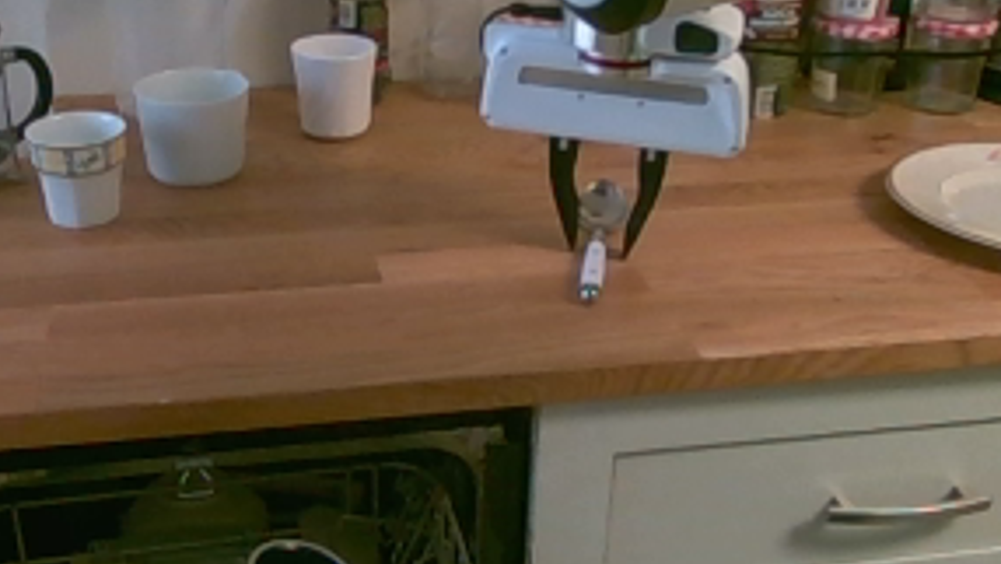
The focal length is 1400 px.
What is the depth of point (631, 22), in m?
0.860
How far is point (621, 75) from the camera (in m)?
1.028
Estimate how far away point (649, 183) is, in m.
1.062
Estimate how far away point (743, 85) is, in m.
0.995
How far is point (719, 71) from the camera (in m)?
0.991
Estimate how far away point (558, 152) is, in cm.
107.7
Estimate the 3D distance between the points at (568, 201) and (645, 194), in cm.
6.1
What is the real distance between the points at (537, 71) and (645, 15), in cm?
19.6
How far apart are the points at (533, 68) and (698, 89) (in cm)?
12.2
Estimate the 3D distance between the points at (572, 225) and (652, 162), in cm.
8.5
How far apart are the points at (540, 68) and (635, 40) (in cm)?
8.5
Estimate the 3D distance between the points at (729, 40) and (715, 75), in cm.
2.9
